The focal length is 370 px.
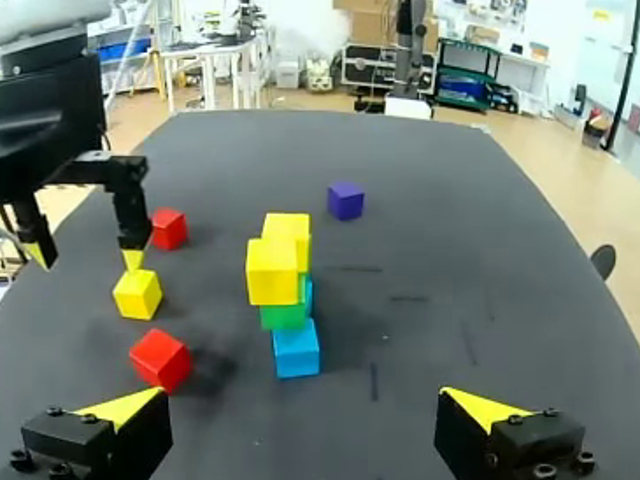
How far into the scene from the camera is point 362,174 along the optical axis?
1.680 ft

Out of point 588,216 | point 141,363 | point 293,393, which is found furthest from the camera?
point 588,216

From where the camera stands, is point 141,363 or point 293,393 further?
point 293,393

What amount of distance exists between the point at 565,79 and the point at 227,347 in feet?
18.49

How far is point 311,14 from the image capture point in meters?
3.61

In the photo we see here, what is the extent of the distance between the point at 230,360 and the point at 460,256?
25.2 cm

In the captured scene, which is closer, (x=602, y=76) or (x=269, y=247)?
(x=269, y=247)

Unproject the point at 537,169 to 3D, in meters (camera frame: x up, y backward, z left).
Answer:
(0.605, -2.621, -1.768)

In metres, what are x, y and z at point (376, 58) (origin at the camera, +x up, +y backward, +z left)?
(1.816, -3.358, -0.557)

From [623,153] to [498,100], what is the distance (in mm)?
1710

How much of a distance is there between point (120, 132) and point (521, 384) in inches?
136.83

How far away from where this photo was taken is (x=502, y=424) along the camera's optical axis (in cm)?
6.7

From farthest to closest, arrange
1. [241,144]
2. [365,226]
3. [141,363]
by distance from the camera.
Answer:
1. [241,144]
2. [365,226]
3. [141,363]

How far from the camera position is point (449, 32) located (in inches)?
153.19

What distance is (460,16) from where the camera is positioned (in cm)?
377.4

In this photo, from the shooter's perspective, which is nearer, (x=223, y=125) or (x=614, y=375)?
(x=614, y=375)

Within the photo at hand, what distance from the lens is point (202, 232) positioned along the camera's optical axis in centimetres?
38.8

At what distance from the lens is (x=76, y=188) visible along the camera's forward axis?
2089mm

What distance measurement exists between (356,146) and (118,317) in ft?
1.47

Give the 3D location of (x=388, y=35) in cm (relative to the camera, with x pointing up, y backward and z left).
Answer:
(205.6, -327.2, -68.2)

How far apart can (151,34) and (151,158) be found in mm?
3936

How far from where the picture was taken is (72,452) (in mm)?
53

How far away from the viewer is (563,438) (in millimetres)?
58
